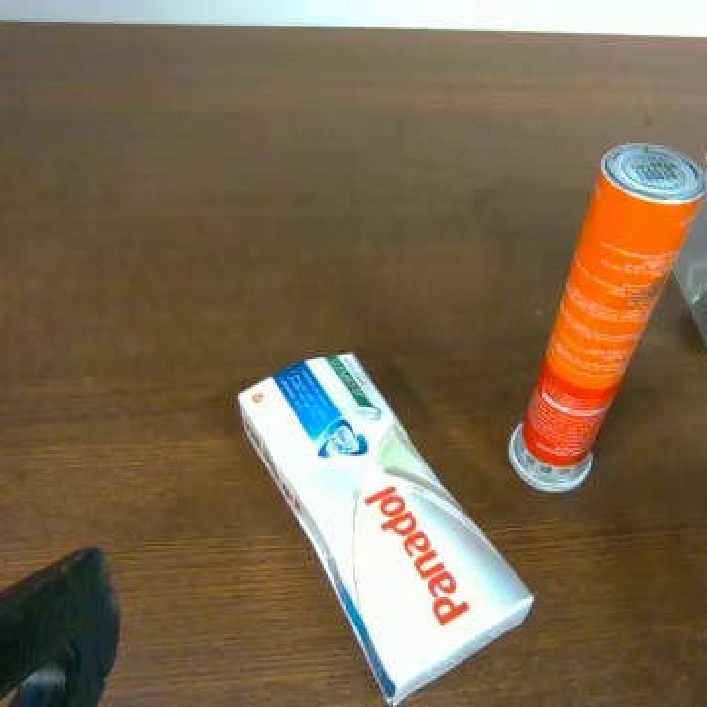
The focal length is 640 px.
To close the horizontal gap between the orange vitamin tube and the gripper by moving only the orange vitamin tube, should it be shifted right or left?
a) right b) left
b)
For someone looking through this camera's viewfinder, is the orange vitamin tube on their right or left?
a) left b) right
b)
